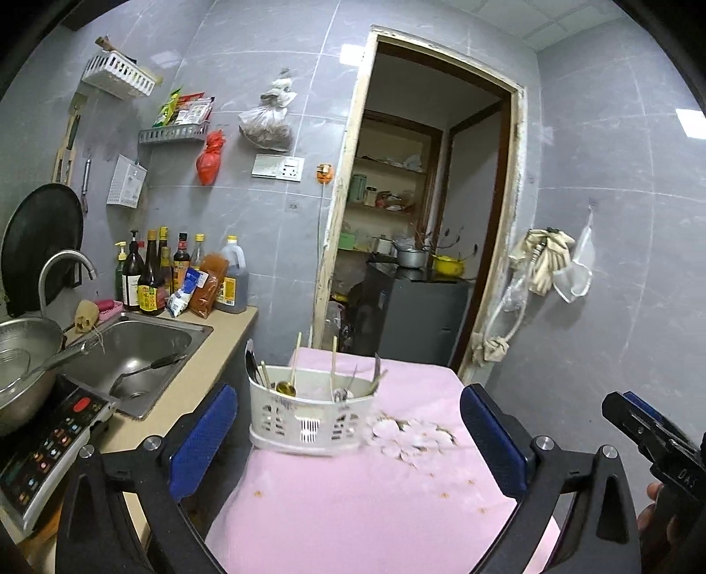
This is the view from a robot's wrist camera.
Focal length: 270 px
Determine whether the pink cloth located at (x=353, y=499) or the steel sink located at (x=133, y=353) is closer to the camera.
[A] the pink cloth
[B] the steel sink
A
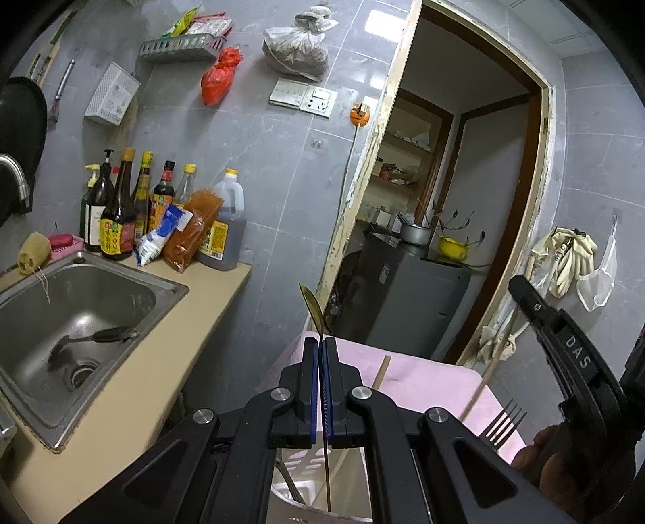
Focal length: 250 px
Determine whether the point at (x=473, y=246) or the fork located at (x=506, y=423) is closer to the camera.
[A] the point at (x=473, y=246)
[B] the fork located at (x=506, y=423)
B
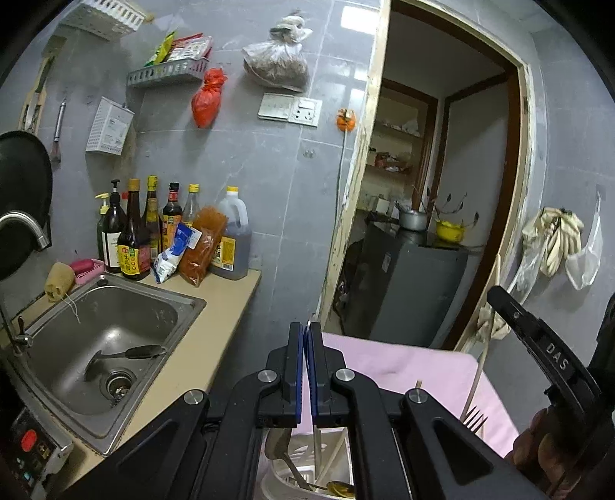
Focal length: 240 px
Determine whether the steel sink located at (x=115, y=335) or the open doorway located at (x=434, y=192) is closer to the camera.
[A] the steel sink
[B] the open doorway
A
